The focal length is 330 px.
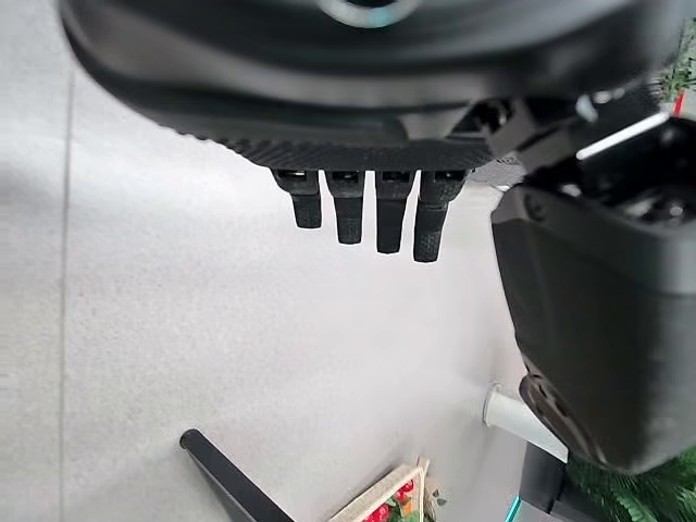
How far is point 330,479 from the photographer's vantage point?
2.973 feet

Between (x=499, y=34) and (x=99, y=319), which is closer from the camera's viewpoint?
(x=499, y=34)

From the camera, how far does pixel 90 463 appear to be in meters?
0.461

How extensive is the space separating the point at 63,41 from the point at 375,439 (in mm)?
1125

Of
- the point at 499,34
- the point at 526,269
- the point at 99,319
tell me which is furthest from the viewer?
the point at 99,319

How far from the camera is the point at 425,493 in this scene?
1270 millimetres

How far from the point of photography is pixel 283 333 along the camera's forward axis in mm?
711

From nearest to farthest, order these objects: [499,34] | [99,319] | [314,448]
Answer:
[499,34] < [99,319] < [314,448]

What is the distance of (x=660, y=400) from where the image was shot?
6.3cm

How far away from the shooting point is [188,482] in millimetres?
577

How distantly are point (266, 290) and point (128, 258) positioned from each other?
0.245 meters

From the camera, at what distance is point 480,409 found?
1883mm

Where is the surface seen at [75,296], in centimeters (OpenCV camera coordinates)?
(-37.3, 3.3, 42.5)

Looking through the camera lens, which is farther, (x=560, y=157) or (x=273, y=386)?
(x=273, y=386)

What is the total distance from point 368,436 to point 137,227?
863 millimetres

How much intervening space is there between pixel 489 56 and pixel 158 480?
70.8 cm

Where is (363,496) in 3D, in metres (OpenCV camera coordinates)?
(-0.007, 0.698, 1.026)

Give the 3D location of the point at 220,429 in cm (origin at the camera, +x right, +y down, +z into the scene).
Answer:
(-27.2, 29.5, 61.7)

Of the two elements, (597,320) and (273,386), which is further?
(273,386)

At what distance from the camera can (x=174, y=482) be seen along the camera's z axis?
55.7cm

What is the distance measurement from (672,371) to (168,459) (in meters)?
0.682

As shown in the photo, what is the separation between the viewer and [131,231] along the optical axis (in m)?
0.464

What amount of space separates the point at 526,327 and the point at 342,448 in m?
0.982
